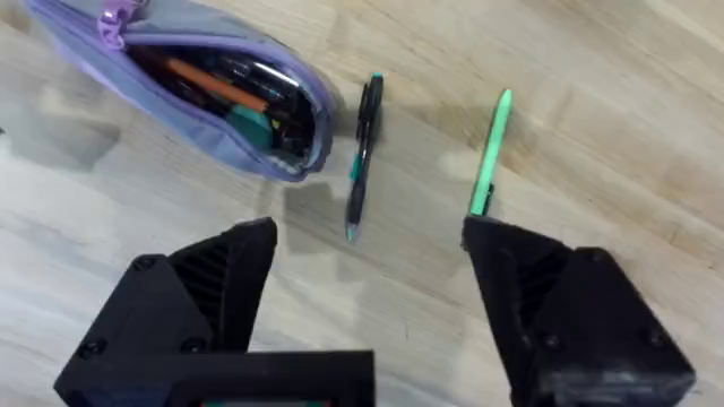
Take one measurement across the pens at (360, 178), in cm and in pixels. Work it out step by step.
Physical size ≈ 14.8 cm
Edge pixels: (352, 241), (375, 72)
Size in pixels = √((375 - 352)² + (241 - 72)²) = 171 px
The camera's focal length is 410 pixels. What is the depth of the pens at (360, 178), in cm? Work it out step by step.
Distance = focal length · physical size / size in pixels = 410 · 14.8 / 171 = 35.5 cm
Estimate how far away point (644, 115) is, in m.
0.375
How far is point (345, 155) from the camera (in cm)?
36.0
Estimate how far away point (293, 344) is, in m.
0.385
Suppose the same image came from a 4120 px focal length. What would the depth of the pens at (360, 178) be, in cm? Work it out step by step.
Distance = focal length · physical size / size in pixels = 4120 · 14.8 / 171 = 356.6 cm
